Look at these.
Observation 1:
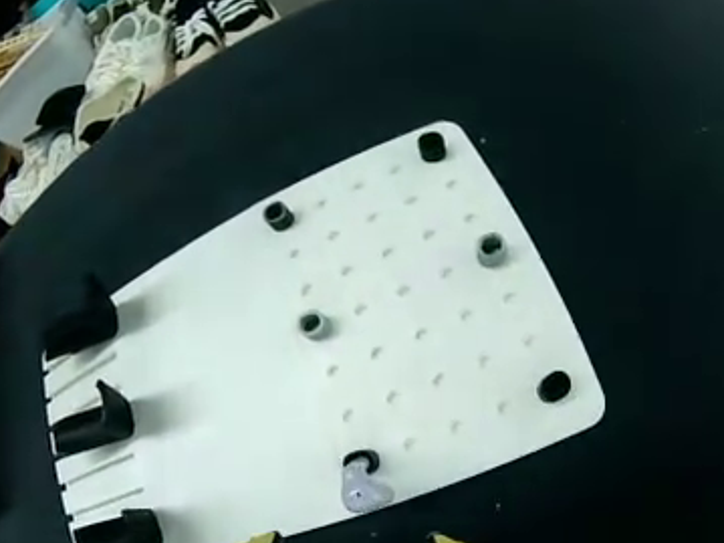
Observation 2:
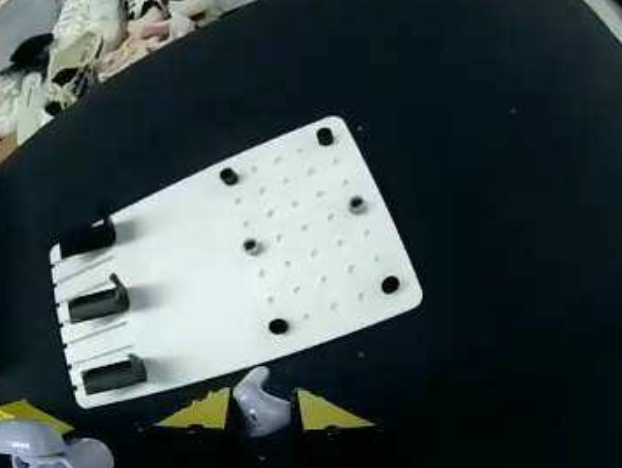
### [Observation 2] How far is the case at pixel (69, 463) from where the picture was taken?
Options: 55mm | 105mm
105mm

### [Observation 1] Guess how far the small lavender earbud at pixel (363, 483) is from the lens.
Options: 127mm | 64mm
127mm

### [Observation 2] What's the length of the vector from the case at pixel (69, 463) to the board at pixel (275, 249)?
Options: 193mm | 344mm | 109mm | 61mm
193mm

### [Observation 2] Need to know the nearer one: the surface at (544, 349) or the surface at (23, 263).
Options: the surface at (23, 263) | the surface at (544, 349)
the surface at (544, 349)

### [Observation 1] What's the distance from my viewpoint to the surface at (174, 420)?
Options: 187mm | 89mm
187mm

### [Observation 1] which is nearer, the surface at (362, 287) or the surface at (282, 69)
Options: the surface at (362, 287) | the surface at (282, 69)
the surface at (362, 287)

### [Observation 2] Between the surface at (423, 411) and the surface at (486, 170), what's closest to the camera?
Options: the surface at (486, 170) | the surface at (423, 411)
the surface at (423, 411)

